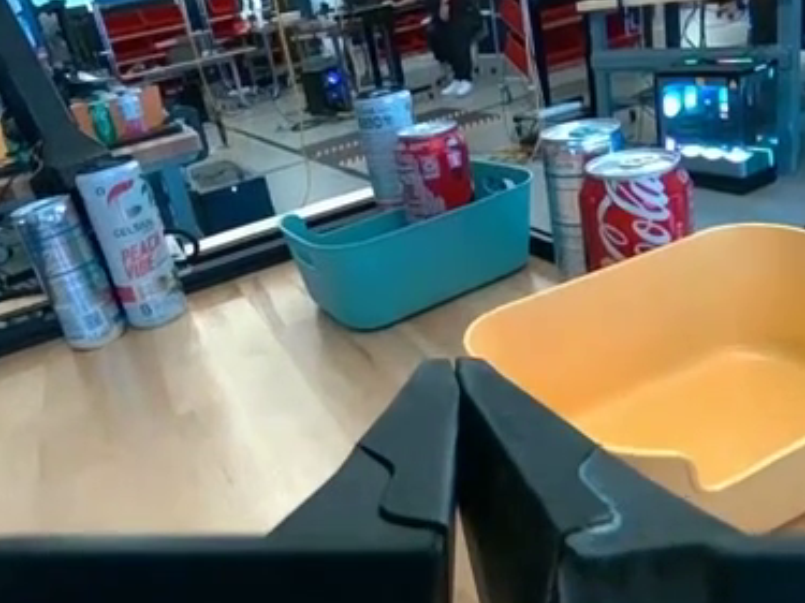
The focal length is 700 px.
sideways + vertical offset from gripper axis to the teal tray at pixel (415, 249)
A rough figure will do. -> Right 1 centimeter, down 11 centimeters.
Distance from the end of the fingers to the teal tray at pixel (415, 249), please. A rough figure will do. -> 41 centimeters.
